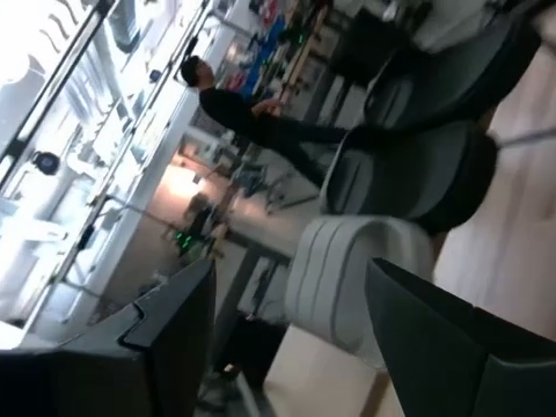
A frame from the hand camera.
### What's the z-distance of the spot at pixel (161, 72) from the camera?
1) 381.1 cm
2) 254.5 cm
1) 381.1 cm

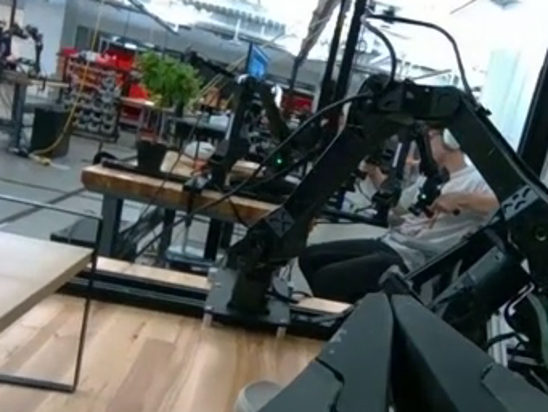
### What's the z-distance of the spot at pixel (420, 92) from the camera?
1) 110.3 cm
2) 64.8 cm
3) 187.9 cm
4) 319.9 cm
2) 64.8 cm

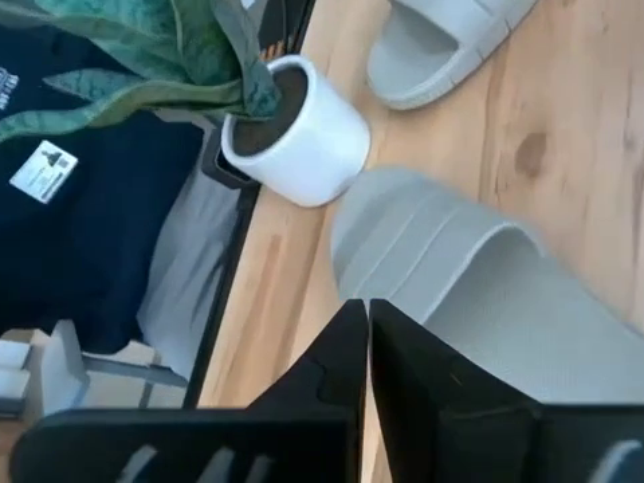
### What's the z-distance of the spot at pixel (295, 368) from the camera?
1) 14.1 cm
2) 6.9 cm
2) 6.9 cm

